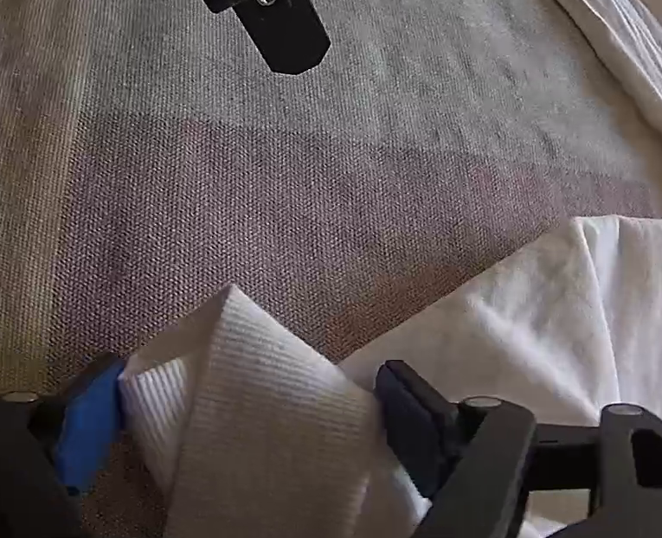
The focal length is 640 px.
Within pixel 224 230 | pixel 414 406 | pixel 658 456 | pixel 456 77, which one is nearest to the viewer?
pixel 658 456

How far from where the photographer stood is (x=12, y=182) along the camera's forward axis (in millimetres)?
186

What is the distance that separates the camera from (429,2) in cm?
26.5

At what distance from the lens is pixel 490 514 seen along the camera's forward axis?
69mm

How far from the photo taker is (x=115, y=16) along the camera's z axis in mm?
218

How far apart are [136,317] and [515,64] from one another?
192 millimetres

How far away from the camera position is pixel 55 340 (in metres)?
0.173

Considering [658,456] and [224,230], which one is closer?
[658,456]

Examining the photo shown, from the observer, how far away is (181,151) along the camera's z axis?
0.205 m

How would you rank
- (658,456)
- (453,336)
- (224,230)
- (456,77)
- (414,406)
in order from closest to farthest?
(658,456)
(414,406)
(453,336)
(224,230)
(456,77)

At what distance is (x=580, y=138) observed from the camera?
262 millimetres

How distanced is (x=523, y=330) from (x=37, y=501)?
14.9 centimetres

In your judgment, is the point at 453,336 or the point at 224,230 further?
the point at 224,230

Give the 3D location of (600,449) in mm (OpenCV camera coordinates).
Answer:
(38, 26, 84)

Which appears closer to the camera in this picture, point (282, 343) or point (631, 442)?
point (631, 442)

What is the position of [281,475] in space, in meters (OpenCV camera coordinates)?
(-0.010, 0.045, 0.136)

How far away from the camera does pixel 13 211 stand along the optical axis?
0.183 m

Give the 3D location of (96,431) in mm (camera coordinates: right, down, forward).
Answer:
(-43, 31, 112)

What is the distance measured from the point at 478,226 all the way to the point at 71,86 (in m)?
0.152

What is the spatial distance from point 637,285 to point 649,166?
7.8 cm

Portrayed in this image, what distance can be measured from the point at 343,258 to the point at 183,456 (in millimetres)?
93

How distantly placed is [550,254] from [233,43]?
0.135 meters

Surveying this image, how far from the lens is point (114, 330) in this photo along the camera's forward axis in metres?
0.179
